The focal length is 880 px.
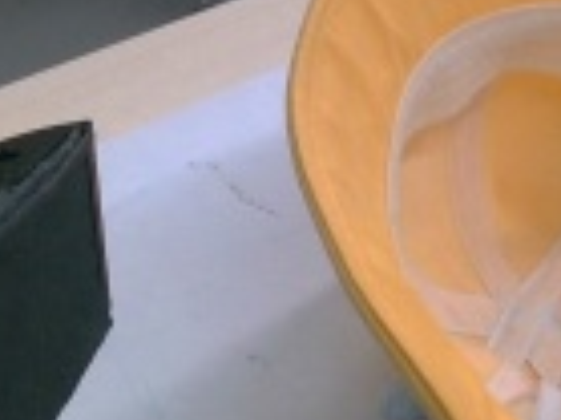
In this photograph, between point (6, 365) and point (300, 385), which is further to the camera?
point (300, 385)

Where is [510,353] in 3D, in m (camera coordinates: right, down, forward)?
(0.078, 0.048, 0.296)

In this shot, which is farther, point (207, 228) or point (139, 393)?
point (207, 228)

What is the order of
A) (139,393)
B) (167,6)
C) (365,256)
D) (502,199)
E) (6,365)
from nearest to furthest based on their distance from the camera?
(6,365) → (365,256) → (139,393) → (502,199) → (167,6)

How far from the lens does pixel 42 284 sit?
87 millimetres

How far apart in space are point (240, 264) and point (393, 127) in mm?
114

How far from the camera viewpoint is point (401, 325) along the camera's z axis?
162 millimetres

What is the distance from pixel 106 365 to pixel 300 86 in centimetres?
14.2

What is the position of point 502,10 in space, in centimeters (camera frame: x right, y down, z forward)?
(6.7, -6.1, 25.7)

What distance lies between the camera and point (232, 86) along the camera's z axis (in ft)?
1.321

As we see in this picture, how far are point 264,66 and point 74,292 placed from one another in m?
0.327

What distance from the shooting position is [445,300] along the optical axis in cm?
30.8

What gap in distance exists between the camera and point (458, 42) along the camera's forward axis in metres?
0.250

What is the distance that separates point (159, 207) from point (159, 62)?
10.7 centimetres

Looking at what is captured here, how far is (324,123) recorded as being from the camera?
0.628 feet

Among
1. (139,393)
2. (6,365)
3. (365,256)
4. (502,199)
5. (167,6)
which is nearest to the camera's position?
(6,365)

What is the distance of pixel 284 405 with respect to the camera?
0.931ft

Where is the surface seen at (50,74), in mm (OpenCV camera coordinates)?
(-105, -63, 409)

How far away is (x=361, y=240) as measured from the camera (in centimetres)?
17.4

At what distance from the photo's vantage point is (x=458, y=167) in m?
0.306

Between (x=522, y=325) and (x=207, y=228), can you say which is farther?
(x=207, y=228)

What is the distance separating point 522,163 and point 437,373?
0.167 meters

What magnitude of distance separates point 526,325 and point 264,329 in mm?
90
